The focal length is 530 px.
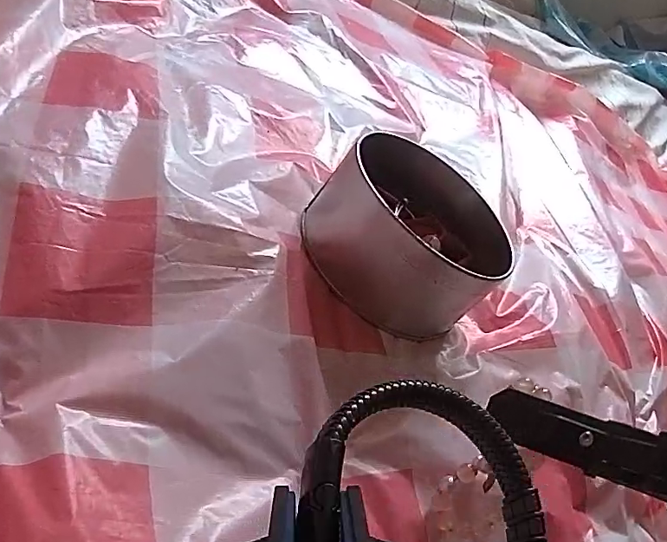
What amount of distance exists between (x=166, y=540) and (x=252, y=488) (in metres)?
0.037

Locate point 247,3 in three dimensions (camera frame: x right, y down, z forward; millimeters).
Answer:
(-68, -229, 408)

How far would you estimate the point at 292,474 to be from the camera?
17.9cm

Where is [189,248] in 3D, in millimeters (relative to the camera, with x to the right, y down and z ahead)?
(-56, -10, 204)

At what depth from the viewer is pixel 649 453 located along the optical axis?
0.138 meters

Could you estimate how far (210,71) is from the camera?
30.6 cm

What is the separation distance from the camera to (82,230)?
0.185 metres

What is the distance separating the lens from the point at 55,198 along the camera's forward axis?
185 millimetres

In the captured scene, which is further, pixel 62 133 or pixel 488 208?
pixel 488 208

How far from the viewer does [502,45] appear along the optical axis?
0.675m

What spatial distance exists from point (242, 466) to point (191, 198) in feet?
0.365

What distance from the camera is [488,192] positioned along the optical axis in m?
0.391

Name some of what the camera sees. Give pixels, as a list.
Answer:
- black braided bracelet [517, 490]

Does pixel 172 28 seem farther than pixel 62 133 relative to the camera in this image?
Yes

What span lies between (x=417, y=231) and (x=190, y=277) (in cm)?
13.7

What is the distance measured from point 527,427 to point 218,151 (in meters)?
0.185

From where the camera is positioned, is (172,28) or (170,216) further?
(172,28)

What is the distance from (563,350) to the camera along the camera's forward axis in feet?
0.933
